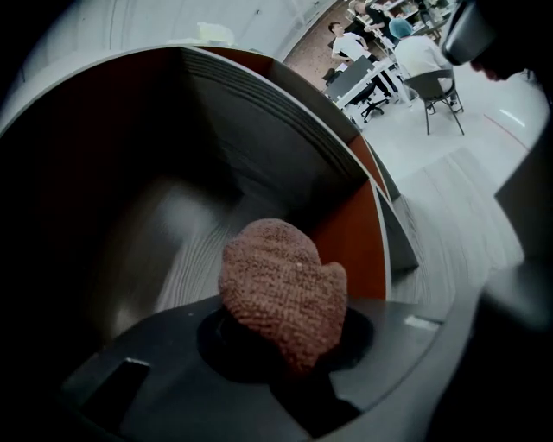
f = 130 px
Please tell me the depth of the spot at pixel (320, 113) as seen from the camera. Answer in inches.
about 10.0 in
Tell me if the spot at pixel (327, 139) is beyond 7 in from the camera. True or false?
false
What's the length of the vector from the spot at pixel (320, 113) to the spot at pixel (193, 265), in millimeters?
about 383 mm
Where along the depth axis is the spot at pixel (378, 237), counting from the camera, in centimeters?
about 8.1 cm
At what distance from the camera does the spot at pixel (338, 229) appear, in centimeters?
about 11.8 cm
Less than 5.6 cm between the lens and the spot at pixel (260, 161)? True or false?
false
